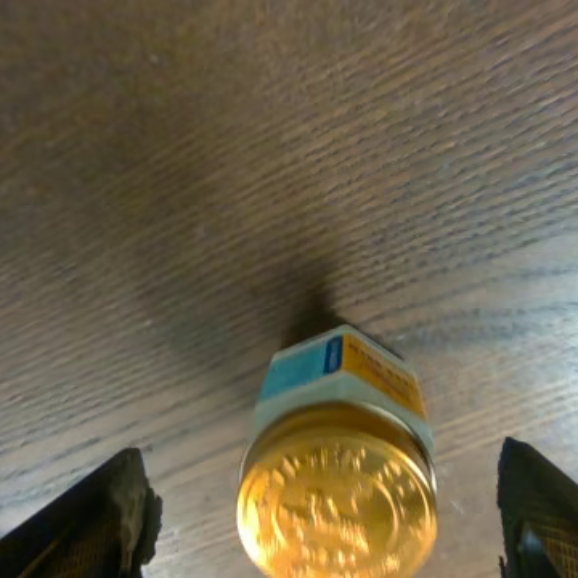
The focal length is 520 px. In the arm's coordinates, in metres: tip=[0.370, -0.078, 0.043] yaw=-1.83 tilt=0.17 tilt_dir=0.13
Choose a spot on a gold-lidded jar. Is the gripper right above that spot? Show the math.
Gold-lidded jar: pixel (336, 516)
Where the gripper would land: (301, 472)
Offset right in the image ~ 0.006 m
Offset up in the image ~ -0.009 m
Image right, in the arm's axes = (cos(yaw), sin(yaw)) = (cos(-1.83), sin(-1.83)) = (-0.256, -0.967)
Image up, in the arm's axes = (-sin(yaw), cos(yaw)) = (0.967, -0.256)
Move = offset right * image right + offset up * image up = 0.006 * (-0.256, -0.967) + (-0.009) * (0.967, -0.256) = (-0.010, -0.003) m
Goal = tip + move = (0.370, -0.078) + (-0.010, -0.003) = (0.360, -0.081) m
Length of the move = sqrt((-0.010)**2 + (-0.003)**2) = 0.010 m
Lined up (within 0.02 m)? 0.010 < 0.02, so yes
